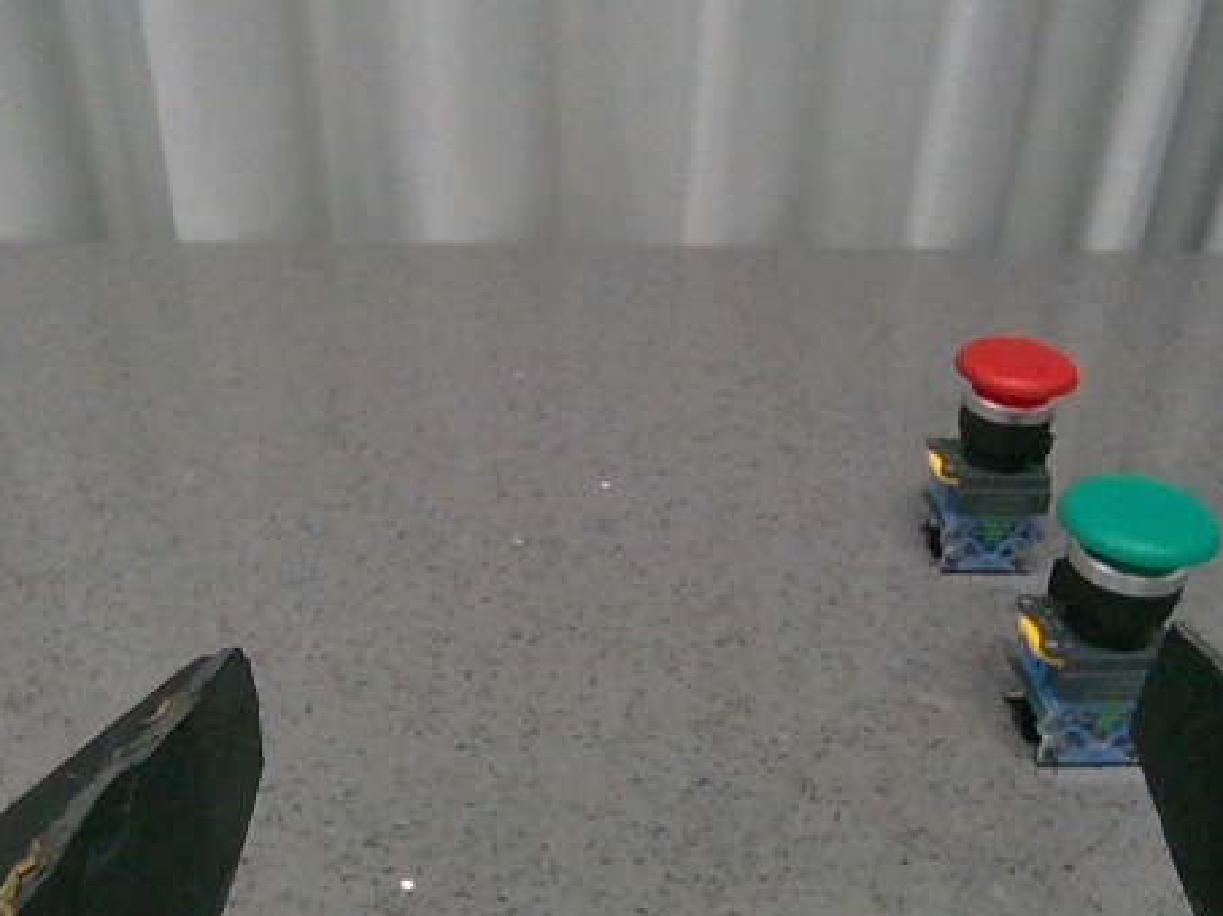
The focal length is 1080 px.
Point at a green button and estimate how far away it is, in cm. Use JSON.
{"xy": [1143, 525], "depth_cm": 26.9}
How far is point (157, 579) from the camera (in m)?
0.367
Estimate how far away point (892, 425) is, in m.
0.470
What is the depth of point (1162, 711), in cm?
9.7
